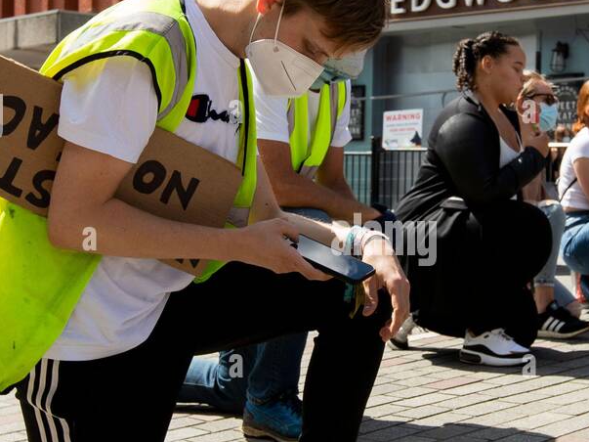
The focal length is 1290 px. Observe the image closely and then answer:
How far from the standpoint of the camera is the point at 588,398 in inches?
229

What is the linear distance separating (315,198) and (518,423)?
1443 millimetres

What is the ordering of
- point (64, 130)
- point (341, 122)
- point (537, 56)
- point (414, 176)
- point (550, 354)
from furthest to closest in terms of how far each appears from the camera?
point (537, 56), point (414, 176), point (550, 354), point (341, 122), point (64, 130)

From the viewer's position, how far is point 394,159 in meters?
16.4

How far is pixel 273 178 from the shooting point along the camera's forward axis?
15.2 ft

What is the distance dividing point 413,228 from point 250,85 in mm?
3752

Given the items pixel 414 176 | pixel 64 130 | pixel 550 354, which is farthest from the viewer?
pixel 414 176

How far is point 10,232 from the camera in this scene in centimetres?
286

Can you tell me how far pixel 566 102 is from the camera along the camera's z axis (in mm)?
19903

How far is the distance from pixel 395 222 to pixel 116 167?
3675mm

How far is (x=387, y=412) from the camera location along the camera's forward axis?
221 inches

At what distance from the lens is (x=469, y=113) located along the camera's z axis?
675cm

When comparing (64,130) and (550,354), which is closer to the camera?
(64,130)

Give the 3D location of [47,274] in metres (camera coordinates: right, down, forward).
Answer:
(-0.53, 0.12, 2.83)

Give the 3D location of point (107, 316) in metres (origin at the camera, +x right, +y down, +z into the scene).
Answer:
(-0.41, 0.21, 2.88)

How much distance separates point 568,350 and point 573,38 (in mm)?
13904

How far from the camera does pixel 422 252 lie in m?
6.74

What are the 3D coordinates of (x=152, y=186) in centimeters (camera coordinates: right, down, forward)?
(-31, -8, 288)

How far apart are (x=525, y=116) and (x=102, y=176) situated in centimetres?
499

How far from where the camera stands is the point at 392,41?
23.4m

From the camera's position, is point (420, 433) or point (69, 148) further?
point (420, 433)

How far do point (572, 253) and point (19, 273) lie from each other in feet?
20.4
